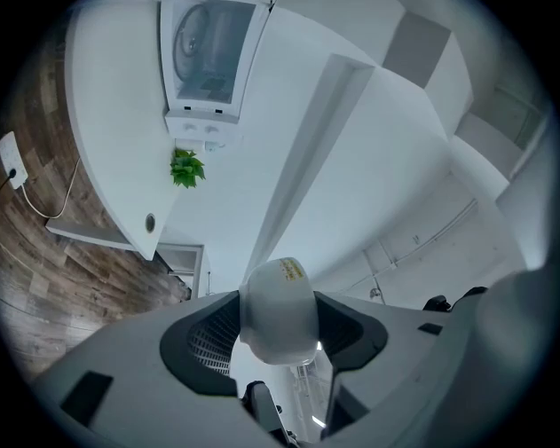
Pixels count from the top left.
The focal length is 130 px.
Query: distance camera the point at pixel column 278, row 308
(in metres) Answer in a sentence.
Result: I'd say 0.08 m.
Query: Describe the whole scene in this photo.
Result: A fisheye wrist or gripper camera looks out over a room with pale walls, white surfaces and a brown wood-look floor. Dark gripper fingers at the bottom hold a white object with yellowish markings. A green leafy plant sits near a white appliance-like unit with a bluish-grey panel, and a white cable lies on the floor.
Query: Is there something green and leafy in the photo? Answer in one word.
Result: Yes
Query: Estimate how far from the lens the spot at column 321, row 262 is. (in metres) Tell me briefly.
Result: Depth: 1.95 m.
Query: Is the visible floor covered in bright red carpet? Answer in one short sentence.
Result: No, the floor has a brown wood-look surface.
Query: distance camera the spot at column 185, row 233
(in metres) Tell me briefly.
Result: Maybe 1.15 m.
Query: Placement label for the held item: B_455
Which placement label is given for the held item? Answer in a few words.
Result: Label B_455
